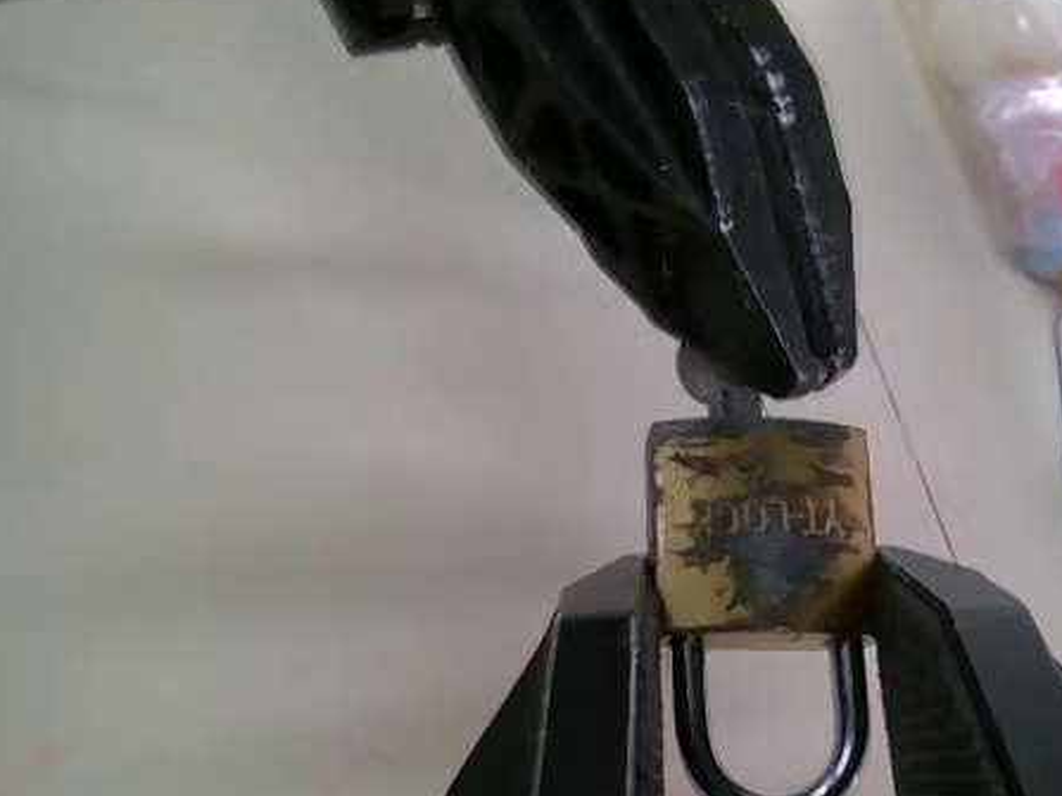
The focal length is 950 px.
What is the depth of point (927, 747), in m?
0.078
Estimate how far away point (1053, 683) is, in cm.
6.9
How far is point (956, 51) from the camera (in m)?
0.413
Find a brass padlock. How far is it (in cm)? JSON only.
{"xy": [763, 547], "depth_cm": 9.9}
